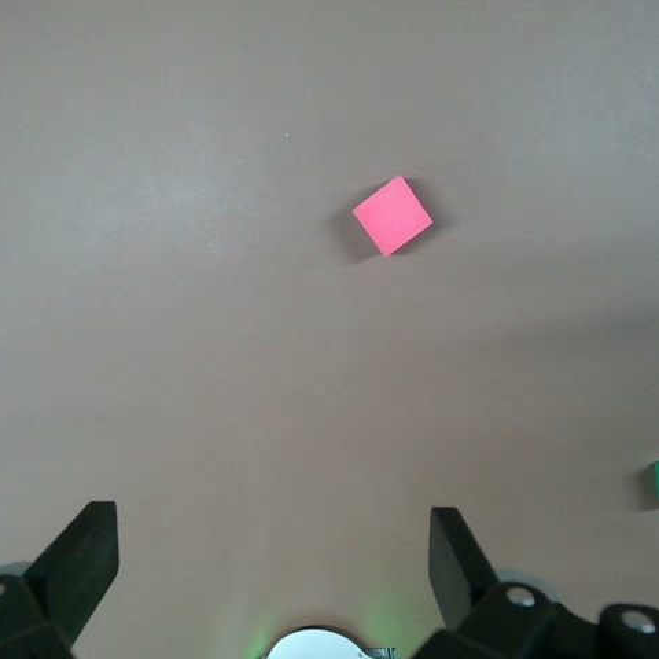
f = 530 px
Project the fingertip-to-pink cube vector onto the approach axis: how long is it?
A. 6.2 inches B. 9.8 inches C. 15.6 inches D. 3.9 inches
C.
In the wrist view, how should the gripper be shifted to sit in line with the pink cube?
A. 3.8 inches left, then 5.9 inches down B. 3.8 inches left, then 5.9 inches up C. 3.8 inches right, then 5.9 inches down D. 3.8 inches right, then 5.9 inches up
D.
